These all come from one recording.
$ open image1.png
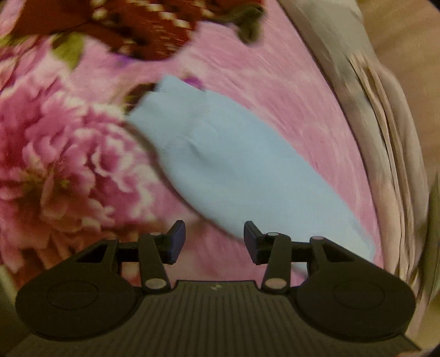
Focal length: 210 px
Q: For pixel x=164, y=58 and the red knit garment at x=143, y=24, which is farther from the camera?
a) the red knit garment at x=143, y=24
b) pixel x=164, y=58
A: b)
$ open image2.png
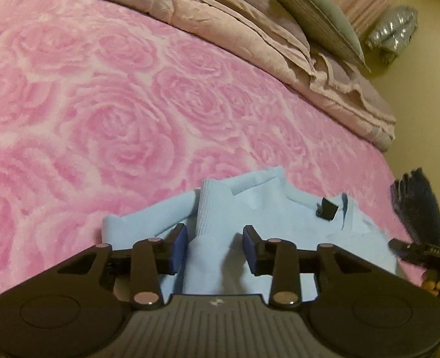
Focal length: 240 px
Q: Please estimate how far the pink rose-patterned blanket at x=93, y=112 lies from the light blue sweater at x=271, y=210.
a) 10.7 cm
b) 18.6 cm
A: b)
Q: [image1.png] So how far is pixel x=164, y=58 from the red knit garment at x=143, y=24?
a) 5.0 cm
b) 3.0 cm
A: a)
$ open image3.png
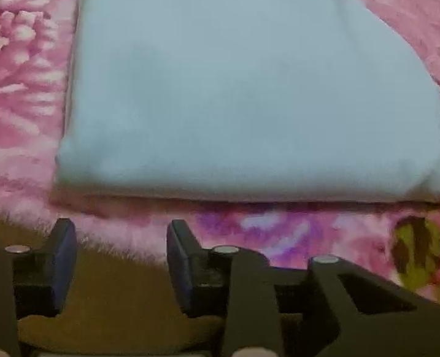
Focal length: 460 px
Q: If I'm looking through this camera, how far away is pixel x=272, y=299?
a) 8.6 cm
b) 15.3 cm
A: a)
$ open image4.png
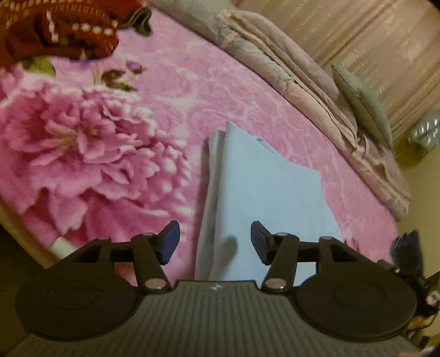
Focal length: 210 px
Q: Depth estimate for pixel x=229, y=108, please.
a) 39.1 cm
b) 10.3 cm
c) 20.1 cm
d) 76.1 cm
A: a)
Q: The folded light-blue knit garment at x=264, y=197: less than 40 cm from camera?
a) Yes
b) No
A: a)
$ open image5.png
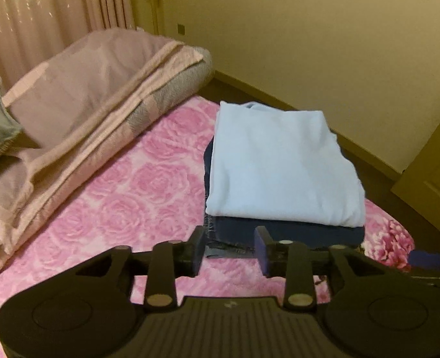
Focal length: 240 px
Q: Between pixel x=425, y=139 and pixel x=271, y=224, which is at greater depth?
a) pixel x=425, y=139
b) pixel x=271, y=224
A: a)
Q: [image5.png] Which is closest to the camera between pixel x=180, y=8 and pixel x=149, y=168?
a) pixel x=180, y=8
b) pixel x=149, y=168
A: b)
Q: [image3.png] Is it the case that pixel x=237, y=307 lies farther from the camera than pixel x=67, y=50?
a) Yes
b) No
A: b)
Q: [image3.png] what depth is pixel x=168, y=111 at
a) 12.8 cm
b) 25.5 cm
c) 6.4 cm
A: b)
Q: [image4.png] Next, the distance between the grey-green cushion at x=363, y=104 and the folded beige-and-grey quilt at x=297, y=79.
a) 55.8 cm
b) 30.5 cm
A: b)
